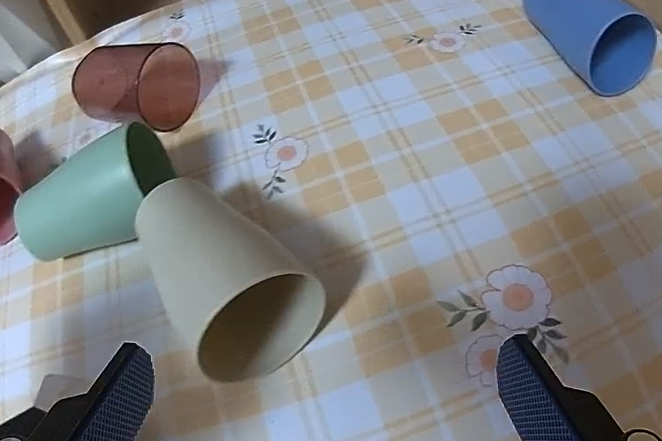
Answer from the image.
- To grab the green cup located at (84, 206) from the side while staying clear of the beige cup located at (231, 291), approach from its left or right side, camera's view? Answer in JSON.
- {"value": "left"}
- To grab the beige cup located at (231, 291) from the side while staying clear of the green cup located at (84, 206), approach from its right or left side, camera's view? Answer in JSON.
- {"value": "right"}
